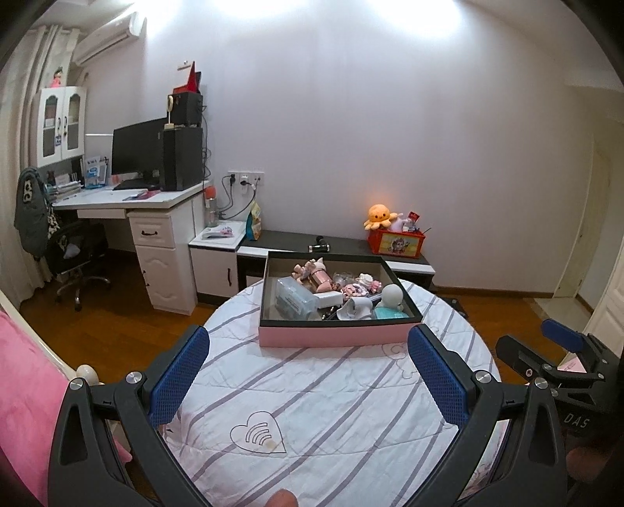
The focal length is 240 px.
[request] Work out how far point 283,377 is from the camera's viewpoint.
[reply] The depth is 1.0 feet.
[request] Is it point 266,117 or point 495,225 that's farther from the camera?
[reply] Point 495,225 sits farther back.
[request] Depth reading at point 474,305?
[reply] Point 474,305 sits about 5.4 feet away.
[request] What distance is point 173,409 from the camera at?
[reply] Close to 0.2 feet.
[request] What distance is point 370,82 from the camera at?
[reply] Approximately 3.8 feet.
